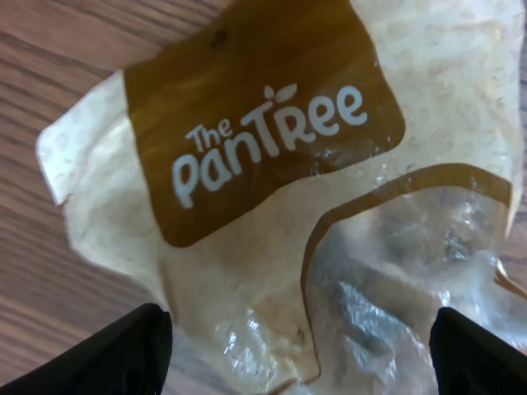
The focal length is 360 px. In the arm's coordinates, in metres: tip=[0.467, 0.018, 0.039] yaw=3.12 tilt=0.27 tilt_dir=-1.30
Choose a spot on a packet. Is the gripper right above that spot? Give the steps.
Packet: at (282, 166)
Spot straight below the gripper: (294, 324)
Offset right in the picture: about -0.003 m
Offset up in the picture: about 0.043 m
Picture right, in the arm's axes = (cos(yaw), sin(yaw)) = (cos(3.12), sin(3.12)) = (-1.000, 0.022)
Picture up, in the arm's axes = (-sin(yaw), cos(yaw)) = (-0.022, -1.000)
Move = offset right * picture right + offset up * picture up = -0.003 * (-1.000, 0.022) + 0.043 * (-0.022, -1.000) = (0.002, -0.043) m
Goal = tip + move = (0.467, 0.018) + (0.002, -0.043) = (0.469, -0.025) m
Length of the move = sqrt(0.002^2 + (-0.043)^2) = 0.043 m
Lined up (within 0.02 m)? 0.043 >= 0.02, so no
